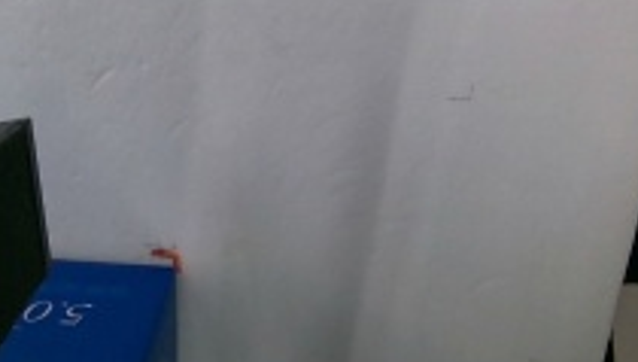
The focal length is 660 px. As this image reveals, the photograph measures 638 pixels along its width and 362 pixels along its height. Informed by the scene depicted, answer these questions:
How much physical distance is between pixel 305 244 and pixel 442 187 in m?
0.046

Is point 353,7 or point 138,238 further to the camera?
point 138,238

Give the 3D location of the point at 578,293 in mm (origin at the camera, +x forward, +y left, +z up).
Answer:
(219, -84, -36)

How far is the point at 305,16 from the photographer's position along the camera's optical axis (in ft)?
0.594

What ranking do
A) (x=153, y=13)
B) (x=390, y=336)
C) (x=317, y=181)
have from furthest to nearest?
(x=390, y=336)
(x=317, y=181)
(x=153, y=13)

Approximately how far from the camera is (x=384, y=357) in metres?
0.225

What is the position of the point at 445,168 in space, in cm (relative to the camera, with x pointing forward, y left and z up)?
(20.0, -3.8, 0.4)

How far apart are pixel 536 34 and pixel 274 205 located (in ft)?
0.298

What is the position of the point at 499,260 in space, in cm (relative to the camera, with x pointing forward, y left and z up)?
(21.3, -5.7, -2.5)

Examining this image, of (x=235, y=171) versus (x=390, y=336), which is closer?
(x=235, y=171)

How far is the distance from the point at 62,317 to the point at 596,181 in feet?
0.525

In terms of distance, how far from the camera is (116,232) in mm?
203

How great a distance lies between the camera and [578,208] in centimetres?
20.7

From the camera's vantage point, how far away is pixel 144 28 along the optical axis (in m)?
0.180

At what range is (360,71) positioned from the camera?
0.616 ft

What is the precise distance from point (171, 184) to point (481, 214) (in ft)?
0.312

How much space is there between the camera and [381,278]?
21.3 centimetres

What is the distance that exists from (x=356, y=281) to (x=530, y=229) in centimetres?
5.6

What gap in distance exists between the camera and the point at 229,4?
0.587 feet

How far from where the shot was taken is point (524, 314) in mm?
221

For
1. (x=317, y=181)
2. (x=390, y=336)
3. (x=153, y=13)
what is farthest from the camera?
(x=390, y=336)

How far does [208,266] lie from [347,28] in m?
0.085
